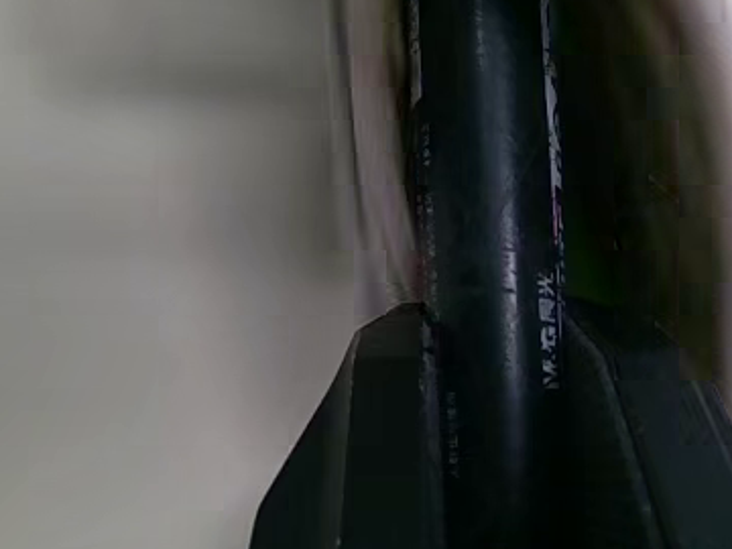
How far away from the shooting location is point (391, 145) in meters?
0.105

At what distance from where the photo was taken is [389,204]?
103mm

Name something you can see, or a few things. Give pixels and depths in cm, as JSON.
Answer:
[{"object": "red marker", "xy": [484, 200], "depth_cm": 8.9}]

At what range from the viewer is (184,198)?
15.1cm

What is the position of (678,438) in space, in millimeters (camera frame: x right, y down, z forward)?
(26, 14, 66)

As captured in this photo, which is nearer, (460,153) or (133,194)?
(460,153)

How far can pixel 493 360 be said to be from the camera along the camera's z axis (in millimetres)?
85

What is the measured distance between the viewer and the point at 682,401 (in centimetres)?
7.1

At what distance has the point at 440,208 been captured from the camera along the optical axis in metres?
0.091

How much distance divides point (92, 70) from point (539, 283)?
0.093 m

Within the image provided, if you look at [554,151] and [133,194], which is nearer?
[554,151]

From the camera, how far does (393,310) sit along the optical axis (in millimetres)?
97

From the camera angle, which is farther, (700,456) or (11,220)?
(11,220)

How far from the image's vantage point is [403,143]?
10.4 cm

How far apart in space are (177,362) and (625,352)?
3.57 inches

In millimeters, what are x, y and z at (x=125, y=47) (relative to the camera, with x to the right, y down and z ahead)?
(-43, -40, 145)

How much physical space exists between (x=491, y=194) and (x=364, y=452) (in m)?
0.035

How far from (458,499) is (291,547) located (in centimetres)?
2.6
